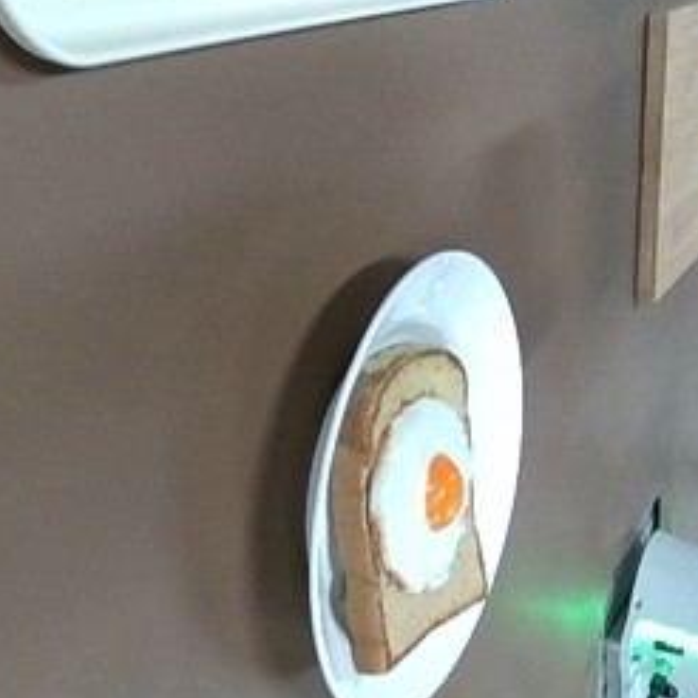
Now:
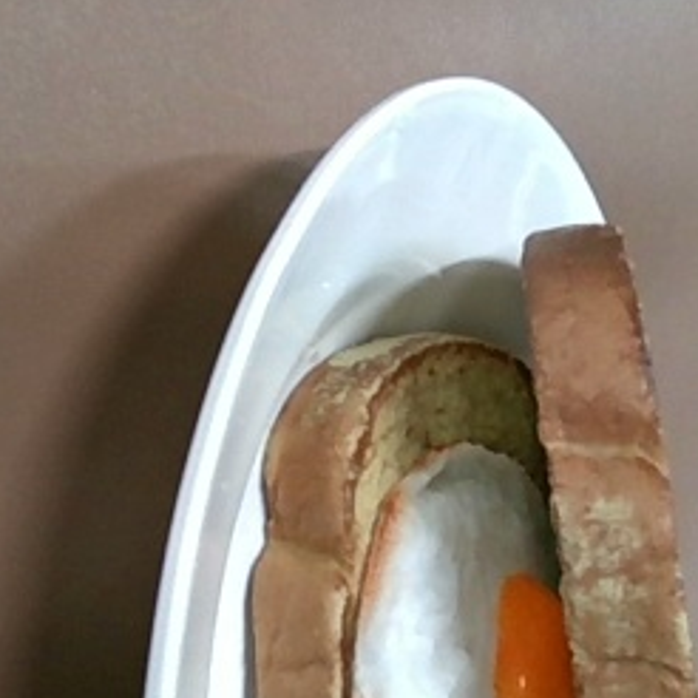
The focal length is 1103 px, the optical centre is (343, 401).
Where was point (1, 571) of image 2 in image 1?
[258, 469]
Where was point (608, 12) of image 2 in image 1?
[531, 90]
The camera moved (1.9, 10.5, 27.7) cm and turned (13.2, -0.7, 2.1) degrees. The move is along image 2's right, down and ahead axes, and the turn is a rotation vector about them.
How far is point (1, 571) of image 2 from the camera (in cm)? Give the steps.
Same point in image 1: (258, 469)
Lens distortion: small
Without the rotation = (258, 469) rotated by (-13.2, 0.7, -2.1) degrees = (276, 735)
Disparity in x = 276 - 1 = 275 px
Pixels from centre = 276 - 343 = -67 px
Depth = (focal length × move right - pixels from centre × move ahead) / disparity = (1103 × 1.9 - (-67) × 27.7) / 275 = (2095.7 - (-1855.9)) / 275 = 3951.6 / 275 = 14.4 cm
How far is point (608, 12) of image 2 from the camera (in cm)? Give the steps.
Same point in image 1: (531, 90)
Lens distortion: small
Without the rotation = (531, 90) rotated by (-13.2, 0.7, -2.1) degrees = (531, 345)
Disparity in y = 345 - 12 = 333 px
Pixels from centre = 345 - 401 = -56 px
Depth = (focal length × move down - pixels from centre × move ahead) / disparity = (1103 × 10.5 - (-56) × 27.7) / 333 = (11581.5 - (-1551.2)) / 333 = 13132.7 / 333 = 39.4 cm
